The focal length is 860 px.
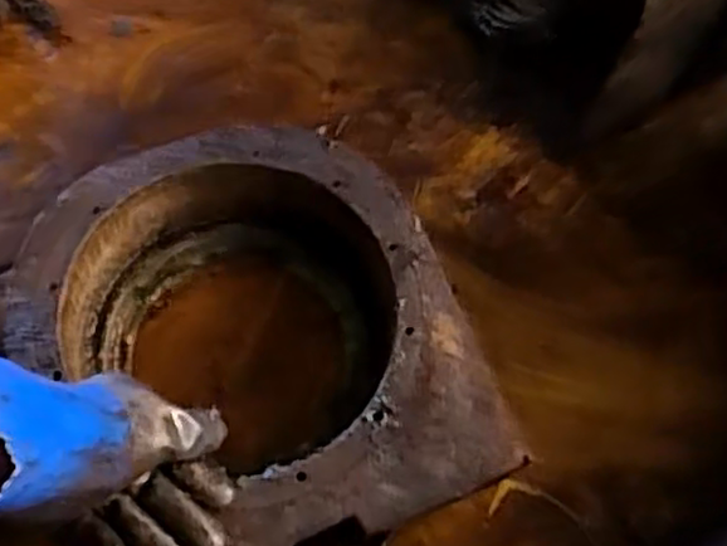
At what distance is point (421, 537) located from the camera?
64.0 cm

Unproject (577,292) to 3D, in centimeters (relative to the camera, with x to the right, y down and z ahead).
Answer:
(18.0, 1.6, 73.1)

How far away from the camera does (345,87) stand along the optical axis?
795 mm

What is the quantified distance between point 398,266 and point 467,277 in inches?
5.76

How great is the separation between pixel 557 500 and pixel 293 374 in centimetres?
22.5

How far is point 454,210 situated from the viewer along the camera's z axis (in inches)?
29.60

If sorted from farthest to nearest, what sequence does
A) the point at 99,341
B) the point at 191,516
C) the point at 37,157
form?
the point at 37,157, the point at 99,341, the point at 191,516

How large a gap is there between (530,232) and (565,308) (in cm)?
7.4

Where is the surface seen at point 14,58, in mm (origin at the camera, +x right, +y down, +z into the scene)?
(-321, -197, 777)

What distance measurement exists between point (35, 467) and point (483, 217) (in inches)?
18.60

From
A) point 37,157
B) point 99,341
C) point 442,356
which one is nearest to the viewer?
point 442,356

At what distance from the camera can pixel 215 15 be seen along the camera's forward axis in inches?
31.89

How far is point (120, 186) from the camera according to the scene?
60.2 cm

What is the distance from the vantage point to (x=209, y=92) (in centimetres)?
78.4

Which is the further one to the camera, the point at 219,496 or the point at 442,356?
the point at 442,356

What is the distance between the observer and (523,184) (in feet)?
2.51

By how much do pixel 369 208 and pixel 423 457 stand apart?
18.1cm

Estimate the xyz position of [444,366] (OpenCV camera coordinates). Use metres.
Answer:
(0.054, 0.062, 0.573)

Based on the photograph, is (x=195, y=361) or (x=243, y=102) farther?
(x=243, y=102)

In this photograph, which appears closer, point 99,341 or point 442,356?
point 442,356

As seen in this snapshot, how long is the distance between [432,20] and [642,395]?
39.4 centimetres

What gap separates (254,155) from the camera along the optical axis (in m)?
0.62

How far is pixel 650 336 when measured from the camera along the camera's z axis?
2.357 ft
